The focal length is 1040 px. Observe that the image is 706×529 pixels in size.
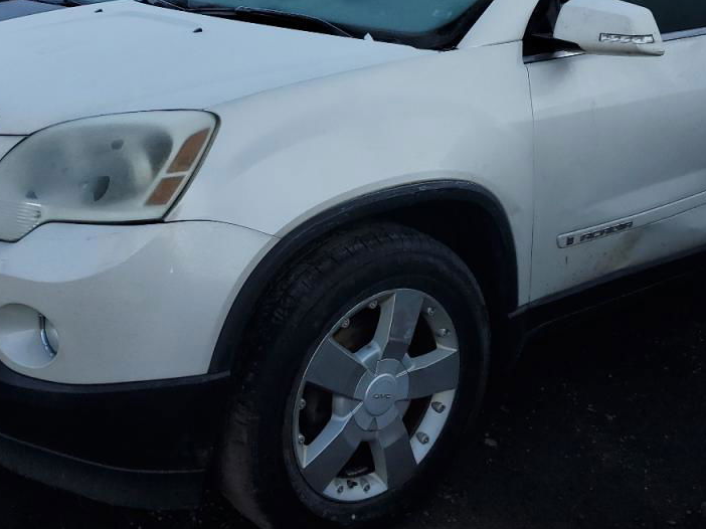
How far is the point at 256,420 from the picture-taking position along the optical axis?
2.36 m

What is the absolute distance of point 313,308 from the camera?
2.36m

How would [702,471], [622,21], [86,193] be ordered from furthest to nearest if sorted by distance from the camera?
[702,471], [622,21], [86,193]

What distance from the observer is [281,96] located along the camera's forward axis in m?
2.38

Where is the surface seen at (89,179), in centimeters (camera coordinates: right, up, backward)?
(-57, 19, -228)

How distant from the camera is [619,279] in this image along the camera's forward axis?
3.21 metres

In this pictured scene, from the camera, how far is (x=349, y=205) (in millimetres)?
2412

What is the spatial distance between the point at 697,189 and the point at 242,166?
1701mm

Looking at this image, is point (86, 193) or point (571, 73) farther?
point (571, 73)

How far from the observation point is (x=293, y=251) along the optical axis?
7.63ft

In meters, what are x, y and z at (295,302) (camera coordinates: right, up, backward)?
(-0.13, -0.08, -2.35)

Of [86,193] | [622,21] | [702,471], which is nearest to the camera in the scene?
[86,193]

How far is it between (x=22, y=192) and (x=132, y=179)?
0.25 meters

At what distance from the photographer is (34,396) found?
223 centimetres

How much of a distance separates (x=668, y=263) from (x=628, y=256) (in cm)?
25

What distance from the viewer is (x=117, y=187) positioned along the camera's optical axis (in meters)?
2.26

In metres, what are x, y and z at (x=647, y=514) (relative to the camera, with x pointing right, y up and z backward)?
(0.83, -0.70, -2.93)

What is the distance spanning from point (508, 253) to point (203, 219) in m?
0.95

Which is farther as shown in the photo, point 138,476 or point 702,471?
point 702,471

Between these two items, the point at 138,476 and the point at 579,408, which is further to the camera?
the point at 579,408

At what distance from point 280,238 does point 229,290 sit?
0.16 meters

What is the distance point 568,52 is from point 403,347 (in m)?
0.94

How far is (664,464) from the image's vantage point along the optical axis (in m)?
3.19
